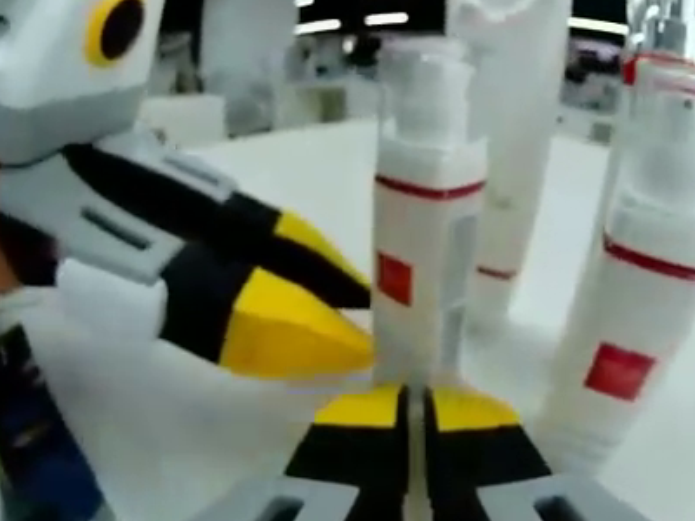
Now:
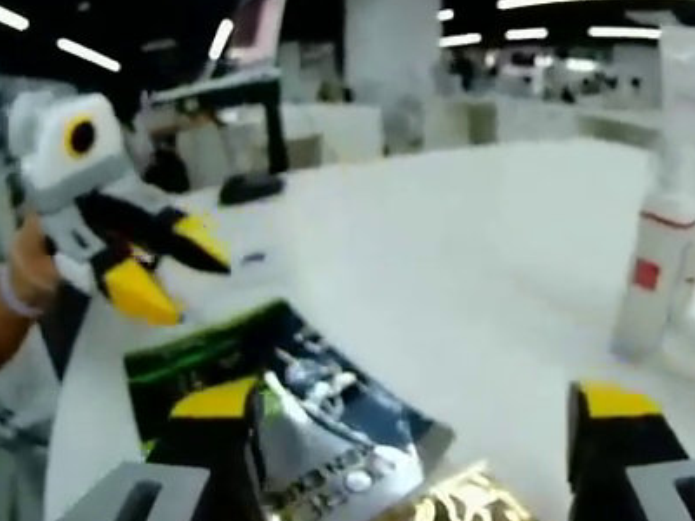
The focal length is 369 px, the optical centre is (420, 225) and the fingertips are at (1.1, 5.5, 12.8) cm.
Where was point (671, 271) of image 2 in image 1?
[435, 267]
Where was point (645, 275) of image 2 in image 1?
[393, 279]
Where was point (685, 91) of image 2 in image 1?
[477, 3]
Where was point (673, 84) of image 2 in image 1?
out of view
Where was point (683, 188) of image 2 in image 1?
[445, 126]
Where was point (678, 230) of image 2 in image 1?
[440, 200]
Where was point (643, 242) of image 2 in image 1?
[383, 227]
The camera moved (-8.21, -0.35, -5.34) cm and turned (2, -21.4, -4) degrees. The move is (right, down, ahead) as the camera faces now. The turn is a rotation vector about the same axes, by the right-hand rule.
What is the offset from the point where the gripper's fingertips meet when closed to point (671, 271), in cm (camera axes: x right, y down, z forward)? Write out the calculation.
Match in image 1: (435, 267)
Lens distortion: too large to triangulate
Depth ≈ 14.9 cm
Right of the camera ≈ 12.2 cm
Down from the camera ≈ 2.3 cm
Offset = (right, down, depth) - fingertips = (12.2, 2.3, 14.9) - (1.1, 5.5, 12.8) = (11.1, -3.2, 2.1) cm
Is that point where the fingertips would close? no
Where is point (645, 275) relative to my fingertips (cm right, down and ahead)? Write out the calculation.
Match in image 1: (393, 279)
Lens distortion: too large to triangulate
Depth ≈ 16.0 cm
Right of the camera ≈ 11.3 cm
Down from the camera ≈ 2.5 cm
Offset = (right, down, depth) - fingertips = (11.3, 2.5, 16.0) - (1.1, 5.5, 12.8) = (10.2, -3.0, 3.2) cm
Is that point where the fingertips would close? no
